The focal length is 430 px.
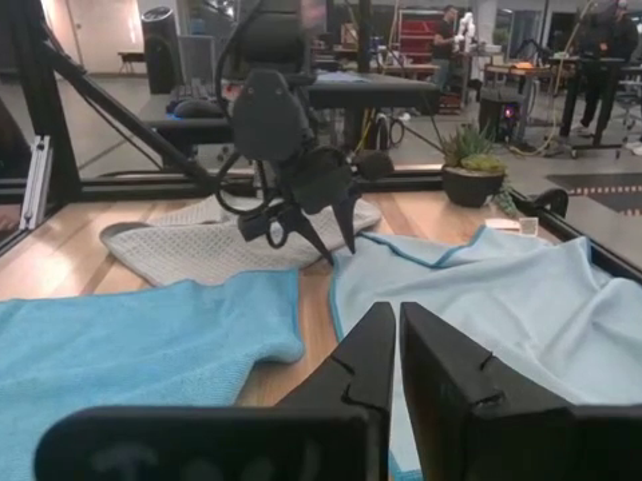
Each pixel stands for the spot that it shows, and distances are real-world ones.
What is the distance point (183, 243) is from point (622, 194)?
3872 mm

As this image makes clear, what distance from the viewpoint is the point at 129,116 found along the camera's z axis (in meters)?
0.718

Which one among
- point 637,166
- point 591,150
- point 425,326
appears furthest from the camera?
point 591,150

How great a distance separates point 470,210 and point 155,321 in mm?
495

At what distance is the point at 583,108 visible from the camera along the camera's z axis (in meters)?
4.550

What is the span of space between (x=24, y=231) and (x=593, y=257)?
0.756 metres

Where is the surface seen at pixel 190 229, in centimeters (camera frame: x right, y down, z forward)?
(-16.7, -1.5, 57.3)

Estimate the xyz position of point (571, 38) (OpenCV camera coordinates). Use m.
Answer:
(2.276, -1.841, 3.753)

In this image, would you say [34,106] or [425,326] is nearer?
[425,326]

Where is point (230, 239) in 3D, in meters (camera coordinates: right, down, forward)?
(-0.112, -0.001, 0.556)

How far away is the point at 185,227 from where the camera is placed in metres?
0.578

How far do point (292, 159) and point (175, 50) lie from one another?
171.4cm

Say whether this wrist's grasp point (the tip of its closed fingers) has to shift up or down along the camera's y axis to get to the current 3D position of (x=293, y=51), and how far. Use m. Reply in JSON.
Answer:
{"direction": "up", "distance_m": 0.199}

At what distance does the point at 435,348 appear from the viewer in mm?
76

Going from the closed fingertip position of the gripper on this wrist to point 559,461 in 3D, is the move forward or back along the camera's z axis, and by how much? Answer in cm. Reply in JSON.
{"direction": "back", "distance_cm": 7.2}

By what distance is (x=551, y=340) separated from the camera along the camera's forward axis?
0.376 metres

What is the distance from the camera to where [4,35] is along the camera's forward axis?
0.635 m

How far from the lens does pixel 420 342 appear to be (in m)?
0.080

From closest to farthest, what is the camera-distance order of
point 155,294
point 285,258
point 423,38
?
point 155,294 → point 285,258 → point 423,38

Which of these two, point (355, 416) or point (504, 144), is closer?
point (355, 416)

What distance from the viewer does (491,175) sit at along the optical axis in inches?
26.19

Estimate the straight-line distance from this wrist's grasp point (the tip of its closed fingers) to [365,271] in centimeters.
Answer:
38.8

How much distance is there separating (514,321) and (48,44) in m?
0.729

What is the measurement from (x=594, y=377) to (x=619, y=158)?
200.31 inches

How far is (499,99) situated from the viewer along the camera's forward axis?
13.176 ft

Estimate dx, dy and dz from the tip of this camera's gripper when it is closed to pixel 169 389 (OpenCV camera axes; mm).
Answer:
(-131, 92, 222)

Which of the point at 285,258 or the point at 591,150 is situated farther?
the point at 591,150
